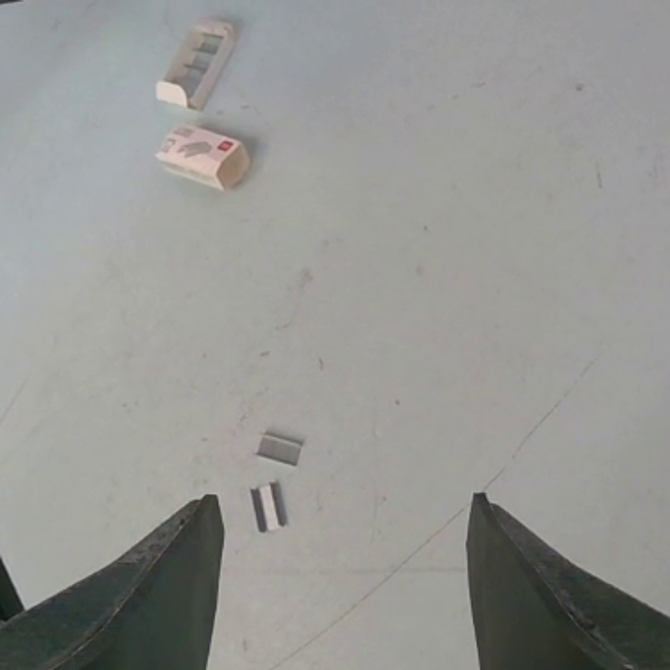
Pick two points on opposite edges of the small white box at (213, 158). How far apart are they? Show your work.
Real size ≈ 5.8 cm
Edges: (163, 142), (246, 170)
Size in pixels = √((246 − 163)² + (170 − 142)²) = 88 px
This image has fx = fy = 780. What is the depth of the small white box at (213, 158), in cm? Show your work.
Distance from the camera = focal length × real size ÷ size in pixels = 780 × 5.8 ÷ 88 = 51.4 cm
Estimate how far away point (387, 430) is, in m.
0.424
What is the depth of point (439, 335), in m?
0.426
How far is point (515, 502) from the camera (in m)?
0.392
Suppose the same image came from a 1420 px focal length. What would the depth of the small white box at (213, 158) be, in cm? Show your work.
Distance from the camera = focal length × real size ÷ size in pixels = 1420 × 5.8 ÷ 88 = 93.6 cm
